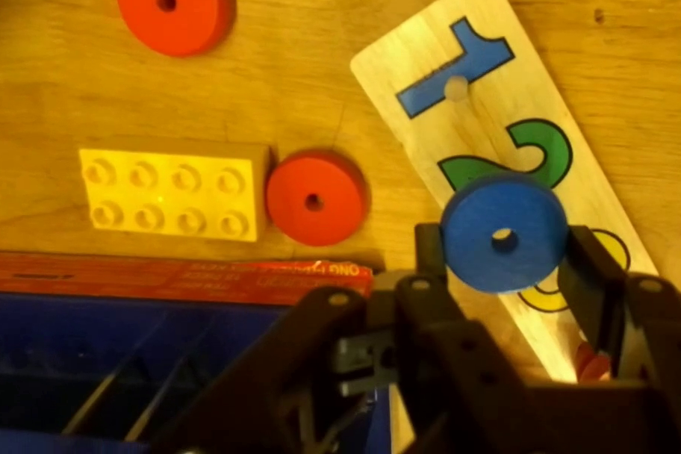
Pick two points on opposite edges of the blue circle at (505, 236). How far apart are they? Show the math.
Physical size ≈ 3.4 cm
Opposite edges: (493, 176), (516, 291)
Size in pixels = √((516 - 493)² + (291 - 176)²) = 117 px
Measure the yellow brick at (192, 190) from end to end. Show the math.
Physical size ≈ 6.2 cm
Opposite edges: (85, 184), (264, 194)
Size in pixels = √((264 - 85)² + (194 - 184)²) = 179 px
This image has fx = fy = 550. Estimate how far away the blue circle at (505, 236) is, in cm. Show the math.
Distance = focal length × physical size / size in pixels = 550 × 3.4 / 117 = 16.0 cm
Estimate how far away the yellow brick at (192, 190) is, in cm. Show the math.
Distance = focal length × physical size / size in pixels = 550 × 6.2 / 179 = 19.1 cm
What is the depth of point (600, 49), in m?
0.177
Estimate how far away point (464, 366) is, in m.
0.091
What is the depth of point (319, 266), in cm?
21.1
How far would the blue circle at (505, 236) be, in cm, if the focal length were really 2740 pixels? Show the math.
Distance = focal length × physical size / size in pixels = 2740 × 3.4 / 117 = 79.6 cm
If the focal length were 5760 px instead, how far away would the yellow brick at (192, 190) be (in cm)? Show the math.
Distance = focal length × physical size / size in pixels = 5760 × 6.2 / 179 = 199.5 cm
